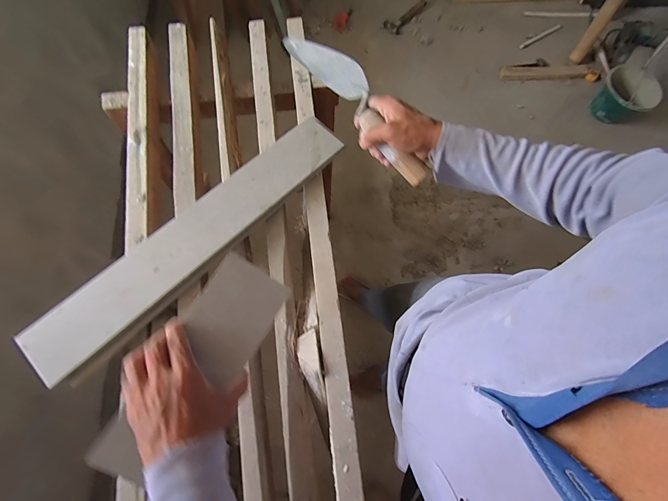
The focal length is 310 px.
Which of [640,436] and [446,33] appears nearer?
[640,436]

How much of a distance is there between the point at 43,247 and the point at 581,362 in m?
1.18

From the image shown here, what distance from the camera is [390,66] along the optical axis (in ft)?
6.10

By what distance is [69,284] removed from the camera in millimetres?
927

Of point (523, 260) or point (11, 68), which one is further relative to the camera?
point (523, 260)

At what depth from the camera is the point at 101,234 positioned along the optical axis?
3.299ft

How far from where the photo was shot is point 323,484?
480mm

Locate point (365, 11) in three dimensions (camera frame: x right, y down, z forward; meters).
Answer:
(0.170, -1.309, 1.688)

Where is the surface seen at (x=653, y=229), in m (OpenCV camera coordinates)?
(0.208, -0.014, 0.200)

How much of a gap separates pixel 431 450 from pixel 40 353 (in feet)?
1.76

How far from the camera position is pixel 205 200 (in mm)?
540

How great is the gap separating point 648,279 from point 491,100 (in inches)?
72.19

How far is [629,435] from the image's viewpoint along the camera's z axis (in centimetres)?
15.2

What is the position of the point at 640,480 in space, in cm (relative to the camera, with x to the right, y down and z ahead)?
(14.1, 10.6, 14.2)

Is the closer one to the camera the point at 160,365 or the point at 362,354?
the point at 160,365

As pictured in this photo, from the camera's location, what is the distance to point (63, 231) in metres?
0.91

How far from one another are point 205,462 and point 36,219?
957 mm

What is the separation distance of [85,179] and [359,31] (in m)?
1.59

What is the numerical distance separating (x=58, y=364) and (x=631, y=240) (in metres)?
0.66

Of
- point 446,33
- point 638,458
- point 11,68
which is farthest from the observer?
point 446,33

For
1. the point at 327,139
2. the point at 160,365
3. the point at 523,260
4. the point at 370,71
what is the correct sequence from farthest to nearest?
the point at 370,71 > the point at 523,260 > the point at 327,139 > the point at 160,365

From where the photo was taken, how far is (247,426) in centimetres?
46.2

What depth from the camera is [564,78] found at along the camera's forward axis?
169.2cm
